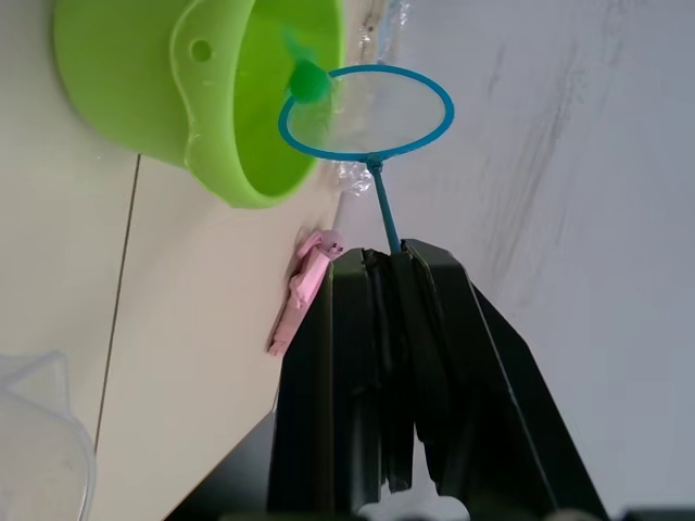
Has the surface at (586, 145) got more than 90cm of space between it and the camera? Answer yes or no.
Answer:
No.
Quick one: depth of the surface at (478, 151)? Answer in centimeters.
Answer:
64.8cm.
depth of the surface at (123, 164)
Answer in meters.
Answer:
0.244m.
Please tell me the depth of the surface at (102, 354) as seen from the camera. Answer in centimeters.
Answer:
27.9cm.
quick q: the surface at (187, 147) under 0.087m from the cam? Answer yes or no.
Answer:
No.
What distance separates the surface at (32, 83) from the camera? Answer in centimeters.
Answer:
17.6cm.
